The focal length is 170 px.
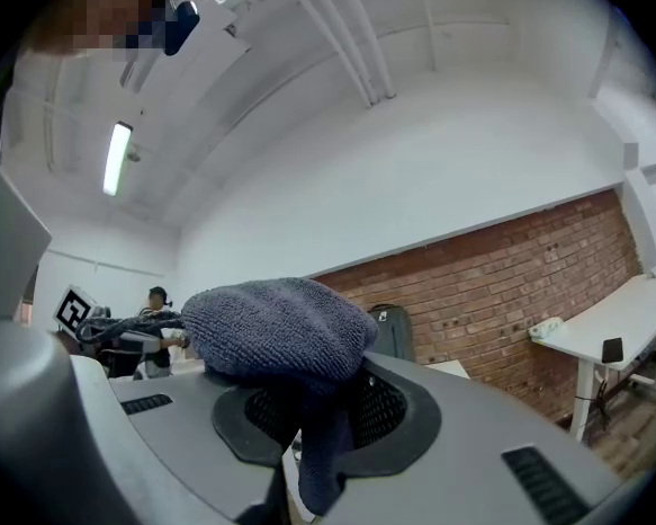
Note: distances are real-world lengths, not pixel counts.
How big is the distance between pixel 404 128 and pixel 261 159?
149.7 cm

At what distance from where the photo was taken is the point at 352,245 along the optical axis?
0.985 metres

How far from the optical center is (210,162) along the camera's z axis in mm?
1769

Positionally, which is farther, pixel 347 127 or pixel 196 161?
pixel 196 161

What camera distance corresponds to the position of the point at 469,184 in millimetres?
723

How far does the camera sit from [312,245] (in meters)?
1.121

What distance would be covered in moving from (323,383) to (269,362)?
31 mm

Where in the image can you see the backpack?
[394, 334]

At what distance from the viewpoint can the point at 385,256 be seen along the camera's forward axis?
97.9 centimetres

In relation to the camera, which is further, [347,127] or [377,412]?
[347,127]

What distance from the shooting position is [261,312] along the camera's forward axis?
0.241 ft

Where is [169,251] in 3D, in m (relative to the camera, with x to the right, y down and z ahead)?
(-2.977, -0.220, 2.515)

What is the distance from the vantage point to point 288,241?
4.026 feet

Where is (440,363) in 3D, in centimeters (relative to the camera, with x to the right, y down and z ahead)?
(60.9, 54.1, 73.9)

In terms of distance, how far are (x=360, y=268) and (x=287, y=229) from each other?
61.7 cm

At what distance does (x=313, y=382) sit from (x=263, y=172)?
1942 mm

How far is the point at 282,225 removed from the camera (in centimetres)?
129.0

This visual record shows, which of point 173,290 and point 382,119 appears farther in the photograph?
point 173,290
